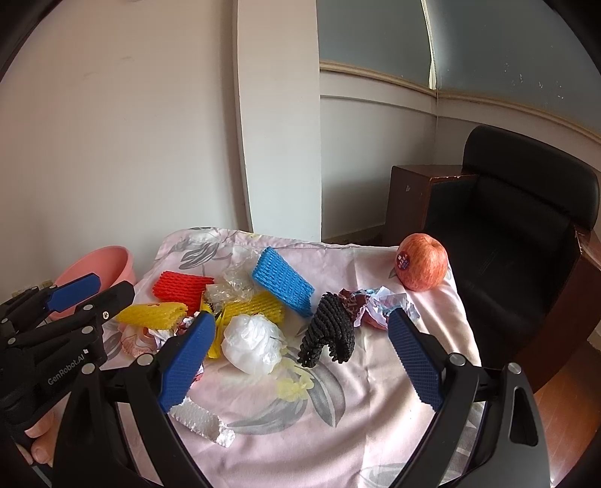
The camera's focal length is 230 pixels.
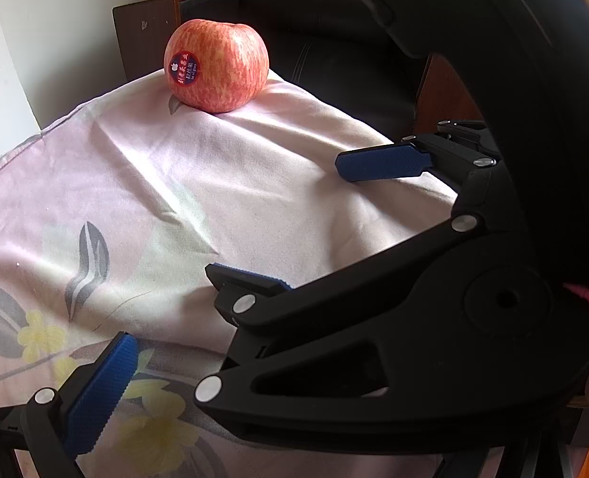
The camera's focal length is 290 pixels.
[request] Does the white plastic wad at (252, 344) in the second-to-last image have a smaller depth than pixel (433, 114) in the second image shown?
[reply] Yes.
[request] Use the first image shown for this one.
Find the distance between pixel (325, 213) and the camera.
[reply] 123.0 centimeters.
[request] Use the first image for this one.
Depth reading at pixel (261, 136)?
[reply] 66.6 centimeters.
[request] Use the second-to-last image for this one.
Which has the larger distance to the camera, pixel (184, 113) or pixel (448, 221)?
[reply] Pixel (448, 221).
